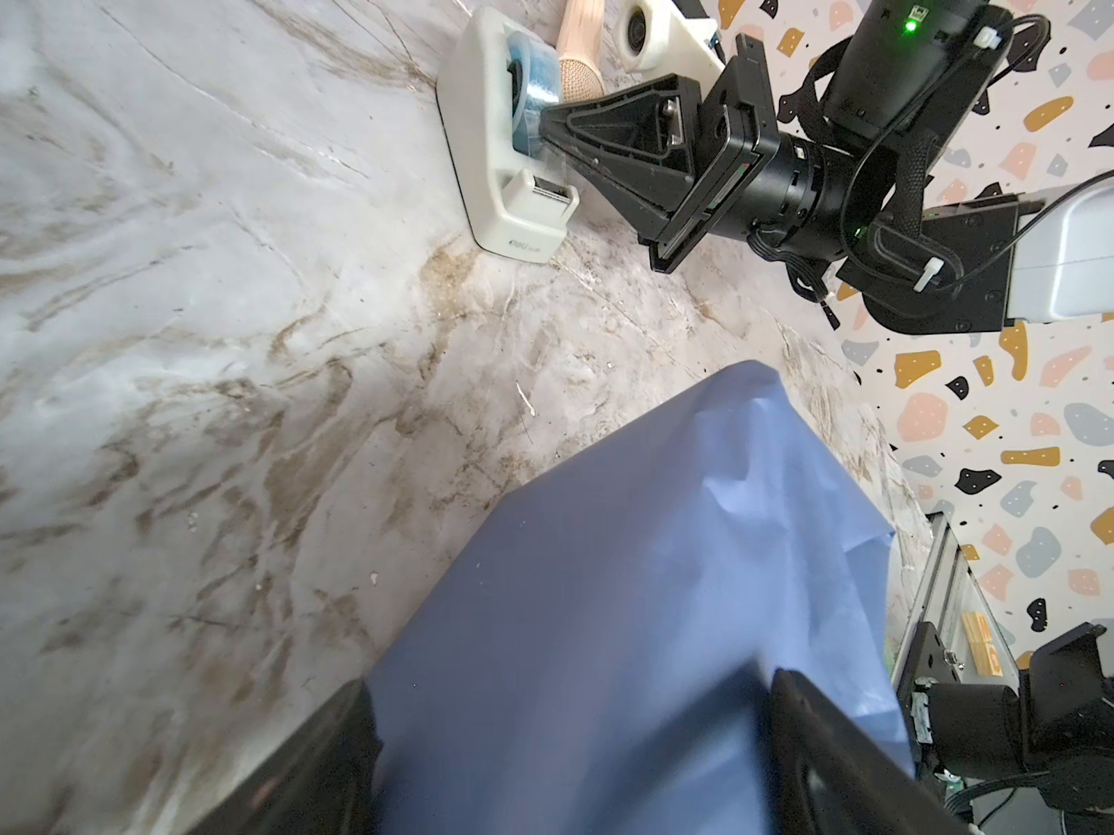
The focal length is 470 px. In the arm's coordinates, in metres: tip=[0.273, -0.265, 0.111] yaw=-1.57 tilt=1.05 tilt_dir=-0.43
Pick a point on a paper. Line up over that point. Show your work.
Paper: pixel (638, 577)
Spot straight below the gripper: (570, 712)
Gap right in the image: about 0.000 m
Gap up in the image: about 0.021 m
Image right, in the arm's axes = (cos(yaw), sin(yaw)) = (cos(-1.57), sin(-1.57)) = (0.001, -1.000)
Image up, in the arm's axes = (-sin(yaw), cos(yaw)) = (1.000, 0.001)
Move = gap right * image right + gap up * image up = 0.000 * (0.001, -1.000) + 0.021 * (1.000, 0.001) = (0.021, 0.000) m
Target = tip + move = (0.273, -0.265) + (0.021, 0.000) = (0.294, -0.265) m
Length of the move = sqrt(0.021^2 + 0.000^2) = 0.021 m
Lined up before moving (within 0.02 m)? 0.021 >= 0.02, so no
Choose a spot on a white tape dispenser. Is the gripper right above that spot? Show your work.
White tape dispenser: pixel (493, 181)
Spot straight below the gripper: (570, 712)
Gap right in the image: about 0.004 m
Gap up in the image: about 0.227 m
Image right, in the arm's axes = (cos(yaw), sin(yaw)) = (cos(-1.57), sin(-1.57)) = (0.001, -1.000)
Image up, in the arm's axes = (-sin(yaw), cos(yaw)) = (1.000, 0.001)
Move = gap right * image right + gap up * image up = 0.004 * (0.001, -1.000) + 0.227 * (1.000, 0.001) = (0.227, -0.004) m
Target = tip + move = (0.273, -0.265) + (0.227, -0.004) = (0.500, -0.269) m
Length of the move = sqrt(0.227^2 + (-0.004)^2) = 0.227 m
Lined up (within 0.02 m)? 0.227 >= 0.02, so no
